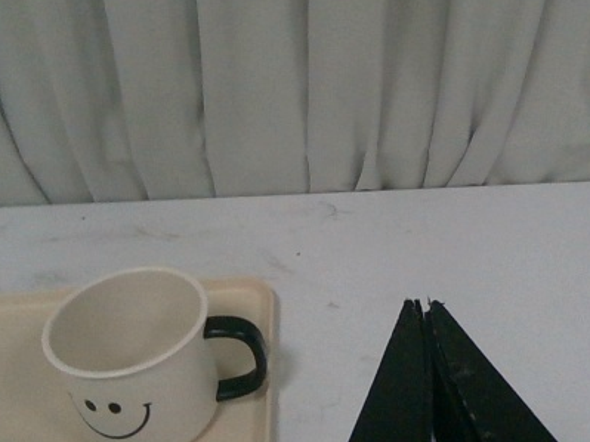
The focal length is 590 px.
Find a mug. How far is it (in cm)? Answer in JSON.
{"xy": [124, 339], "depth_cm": 40.6}
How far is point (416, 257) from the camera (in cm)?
53.5
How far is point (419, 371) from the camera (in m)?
0.08
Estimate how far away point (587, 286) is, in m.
0.50
